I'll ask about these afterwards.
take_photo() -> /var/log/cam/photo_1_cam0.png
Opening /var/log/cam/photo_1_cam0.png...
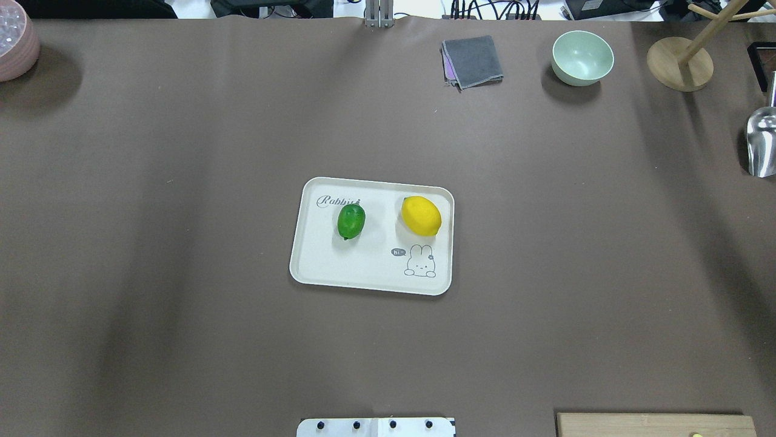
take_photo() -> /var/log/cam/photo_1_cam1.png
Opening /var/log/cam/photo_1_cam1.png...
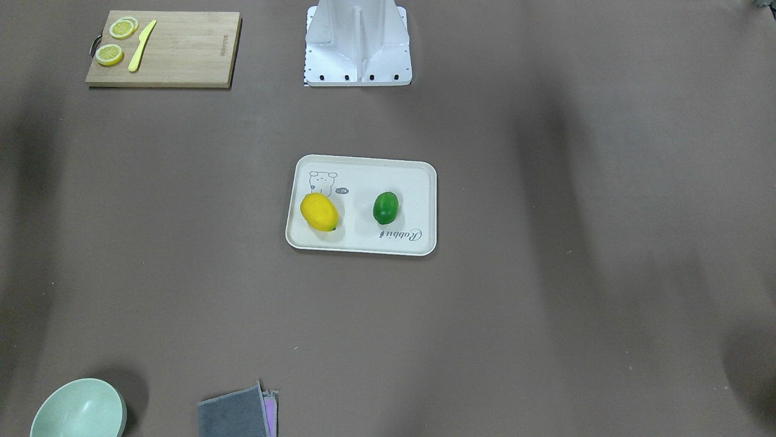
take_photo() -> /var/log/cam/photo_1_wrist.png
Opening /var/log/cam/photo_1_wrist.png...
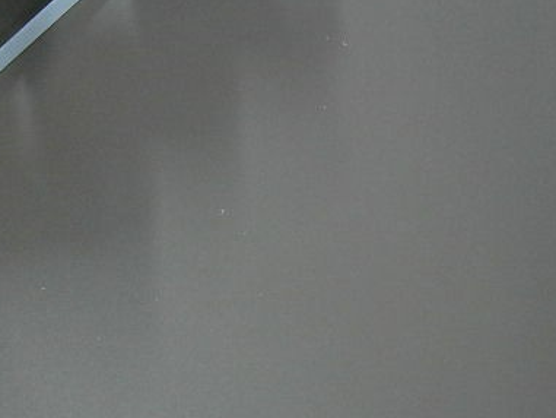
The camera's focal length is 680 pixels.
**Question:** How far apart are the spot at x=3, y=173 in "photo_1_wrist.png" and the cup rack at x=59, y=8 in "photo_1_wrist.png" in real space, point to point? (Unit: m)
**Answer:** 0.094 m

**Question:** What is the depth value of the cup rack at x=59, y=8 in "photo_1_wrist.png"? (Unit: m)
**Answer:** 0.382 m

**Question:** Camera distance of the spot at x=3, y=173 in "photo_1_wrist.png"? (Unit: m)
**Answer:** 0.383 m

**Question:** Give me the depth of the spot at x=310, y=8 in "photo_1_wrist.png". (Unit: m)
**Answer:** 0.370 m

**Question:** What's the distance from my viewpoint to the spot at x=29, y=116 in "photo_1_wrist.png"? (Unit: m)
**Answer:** 0.384 m

